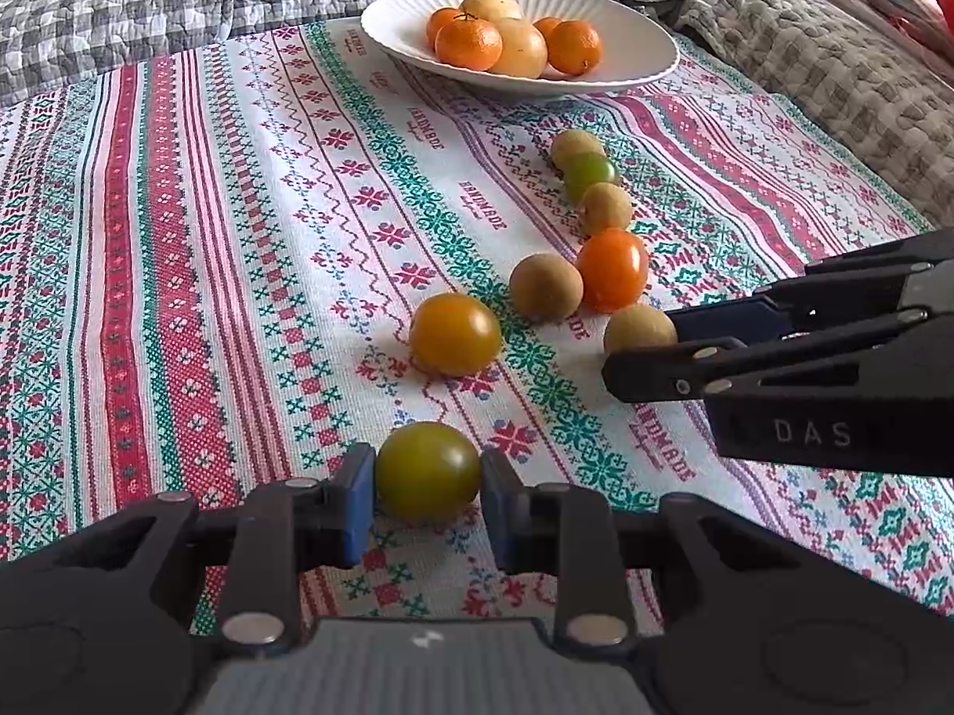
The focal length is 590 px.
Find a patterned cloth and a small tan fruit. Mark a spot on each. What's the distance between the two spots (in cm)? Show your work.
Patterned cloth: at (168, 272), depth ≈ 23.6 cm
Small tan fruit: at (546, 286), depth ≈ 21.4 cm
Gap in the image plane ≈ 15.7 cm
Depth gap = 23.6 - 21.4 = 2.2 cm
Total distance = √(gap in the image plane² + depth gap²) = √(15.7² + 2.2²) = 15.9 cm
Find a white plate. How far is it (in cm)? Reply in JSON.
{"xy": [641, 52], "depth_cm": 34.9}
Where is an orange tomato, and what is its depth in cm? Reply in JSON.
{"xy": [611, 265], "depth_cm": 21.8}
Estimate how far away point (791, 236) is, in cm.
26.9
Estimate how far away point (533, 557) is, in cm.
10.1
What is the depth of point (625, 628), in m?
0.060
